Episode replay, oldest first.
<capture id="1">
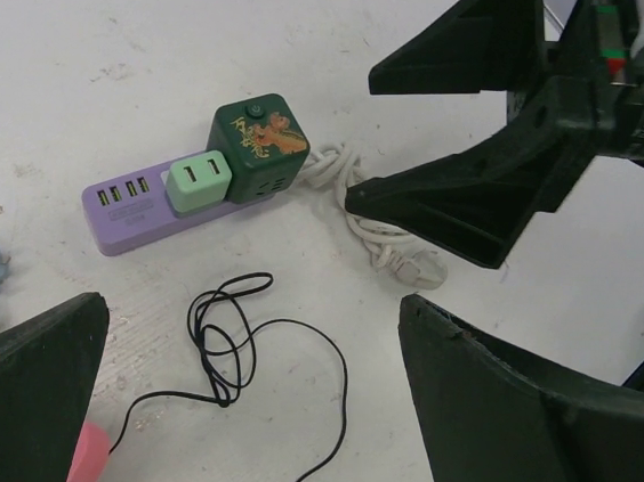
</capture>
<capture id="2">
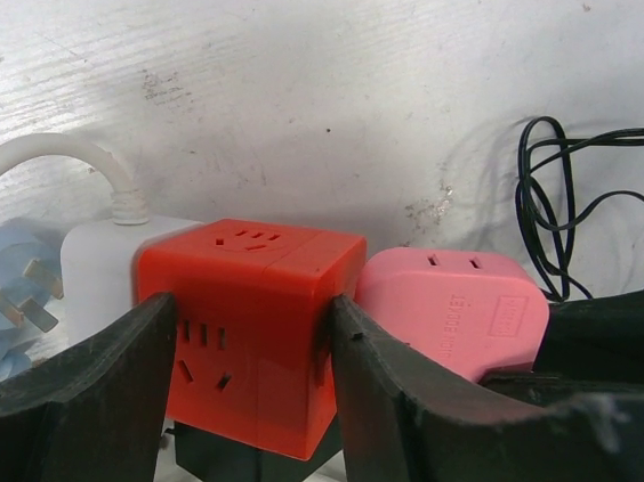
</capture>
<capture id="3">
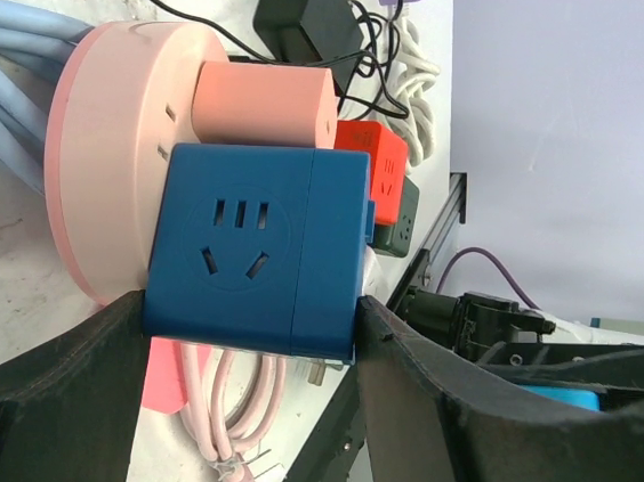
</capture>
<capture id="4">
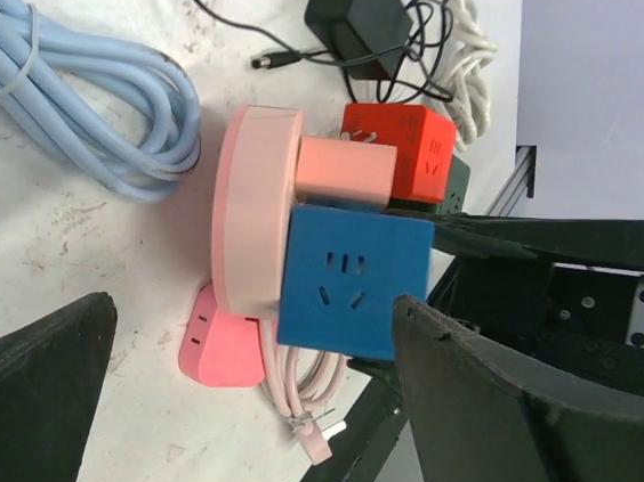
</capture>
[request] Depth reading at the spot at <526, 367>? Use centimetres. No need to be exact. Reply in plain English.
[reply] Somewhere near 9 cm.
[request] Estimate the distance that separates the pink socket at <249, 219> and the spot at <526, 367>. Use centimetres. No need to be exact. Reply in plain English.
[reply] Somewhere around 12 cm.
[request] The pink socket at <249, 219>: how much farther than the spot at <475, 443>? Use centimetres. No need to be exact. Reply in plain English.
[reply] Just about 10 cm.
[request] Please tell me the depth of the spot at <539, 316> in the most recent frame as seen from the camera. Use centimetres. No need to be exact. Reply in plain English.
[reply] The depth is 26 cm.
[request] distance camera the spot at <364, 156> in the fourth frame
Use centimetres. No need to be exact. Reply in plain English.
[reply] Maybe 22 cm.
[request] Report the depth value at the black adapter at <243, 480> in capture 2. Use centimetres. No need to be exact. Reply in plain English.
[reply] The camera is 16 cm from the black adapter at <243, 480> in capture 2.
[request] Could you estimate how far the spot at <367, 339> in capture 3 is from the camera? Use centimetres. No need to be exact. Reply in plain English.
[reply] Its depth is about 12 cm.
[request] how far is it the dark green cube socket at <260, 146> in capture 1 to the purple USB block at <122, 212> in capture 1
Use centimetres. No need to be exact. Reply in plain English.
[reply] That's roughly 11 cm.
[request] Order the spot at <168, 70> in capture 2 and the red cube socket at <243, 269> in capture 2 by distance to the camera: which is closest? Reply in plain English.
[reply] Looks like the red cube socket at <243, 269> in capture 2.
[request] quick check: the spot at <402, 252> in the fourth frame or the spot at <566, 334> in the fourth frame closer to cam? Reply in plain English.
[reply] The nearer one is the spot at <402, 252> in the fourth frame.
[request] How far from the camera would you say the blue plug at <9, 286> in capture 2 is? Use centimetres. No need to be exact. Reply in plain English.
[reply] 17 cm, roughly.
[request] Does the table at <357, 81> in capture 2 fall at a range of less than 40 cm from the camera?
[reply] yes
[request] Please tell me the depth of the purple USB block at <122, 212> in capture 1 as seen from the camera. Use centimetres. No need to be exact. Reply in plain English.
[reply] Roughly 35 cm.
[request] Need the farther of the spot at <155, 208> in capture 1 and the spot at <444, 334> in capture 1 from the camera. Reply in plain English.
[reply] Farther: the spot at <155, 208> in capture 1
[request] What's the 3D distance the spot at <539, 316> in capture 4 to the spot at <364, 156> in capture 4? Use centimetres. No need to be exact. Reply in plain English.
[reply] Approximately 12 cm.
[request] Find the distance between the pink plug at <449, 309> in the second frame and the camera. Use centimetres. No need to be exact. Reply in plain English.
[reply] It's about 15 cm away.
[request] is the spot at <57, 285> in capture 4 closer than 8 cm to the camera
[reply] no
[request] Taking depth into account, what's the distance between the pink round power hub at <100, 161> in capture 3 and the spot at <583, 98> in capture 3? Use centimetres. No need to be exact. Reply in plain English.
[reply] It comes to 72 cm.
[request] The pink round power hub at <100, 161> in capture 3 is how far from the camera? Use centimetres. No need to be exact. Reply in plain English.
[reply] About 12 cm from the camera.
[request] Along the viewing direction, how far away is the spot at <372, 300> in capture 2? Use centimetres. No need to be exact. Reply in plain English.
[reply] 15 cm, roughly.
